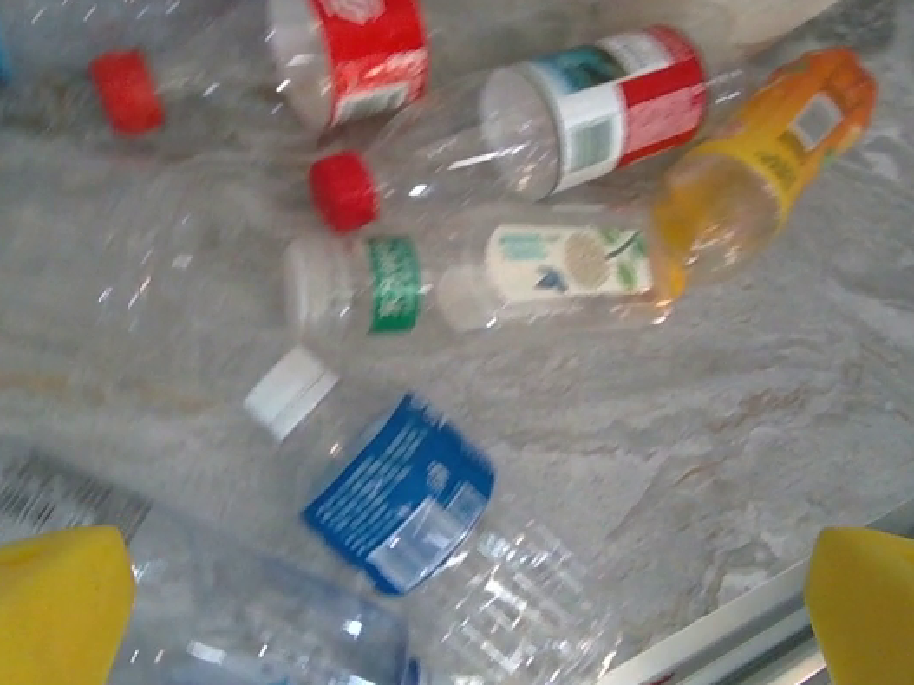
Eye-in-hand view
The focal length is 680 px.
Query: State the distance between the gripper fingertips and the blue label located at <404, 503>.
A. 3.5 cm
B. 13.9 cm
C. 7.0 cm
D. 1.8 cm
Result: B
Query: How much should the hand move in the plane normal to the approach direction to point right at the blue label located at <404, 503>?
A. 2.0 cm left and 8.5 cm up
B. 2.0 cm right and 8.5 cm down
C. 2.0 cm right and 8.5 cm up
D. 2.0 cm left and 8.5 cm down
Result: D
